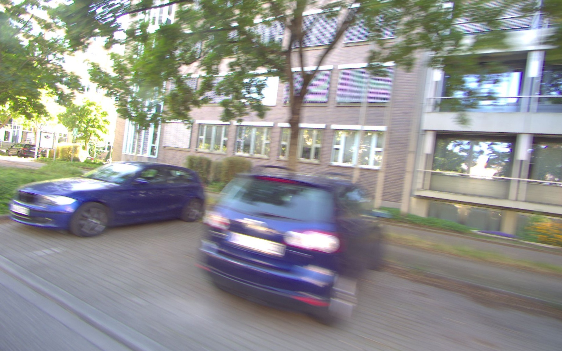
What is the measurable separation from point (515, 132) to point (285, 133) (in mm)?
12296

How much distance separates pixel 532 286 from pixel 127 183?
7.73 meters

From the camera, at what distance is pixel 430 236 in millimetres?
9354

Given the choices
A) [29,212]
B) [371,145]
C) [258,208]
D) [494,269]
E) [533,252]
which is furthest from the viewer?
[371,145]

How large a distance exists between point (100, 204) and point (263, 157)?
15582 mm

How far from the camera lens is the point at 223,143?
22.9 m

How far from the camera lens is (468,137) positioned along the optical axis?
15414 millimetres

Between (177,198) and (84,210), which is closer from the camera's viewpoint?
(84,210)

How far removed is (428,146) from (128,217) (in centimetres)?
1408

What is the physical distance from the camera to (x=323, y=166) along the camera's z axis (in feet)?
61.6

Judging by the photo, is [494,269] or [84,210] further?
[494,269]

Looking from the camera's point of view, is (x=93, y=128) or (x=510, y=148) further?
(x=93, y=128)

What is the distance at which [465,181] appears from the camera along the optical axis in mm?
15349

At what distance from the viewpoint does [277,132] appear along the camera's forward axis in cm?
2051

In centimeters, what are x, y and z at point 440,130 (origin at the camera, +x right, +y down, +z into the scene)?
(785, -211, 1498)

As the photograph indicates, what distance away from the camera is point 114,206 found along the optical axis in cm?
567

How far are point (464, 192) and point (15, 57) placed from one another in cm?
2012

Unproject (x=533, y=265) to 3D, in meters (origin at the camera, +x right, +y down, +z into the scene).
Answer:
(5.62, 1.94, 6.69)

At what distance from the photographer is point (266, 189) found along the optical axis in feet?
11.1

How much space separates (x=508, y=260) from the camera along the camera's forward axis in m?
6.87

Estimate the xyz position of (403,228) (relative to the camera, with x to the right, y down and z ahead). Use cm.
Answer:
(430, 179, 1053)

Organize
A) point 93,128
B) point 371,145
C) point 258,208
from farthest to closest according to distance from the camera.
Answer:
point 93,128
point 371,145
point 258,208

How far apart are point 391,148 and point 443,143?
8.43 ft
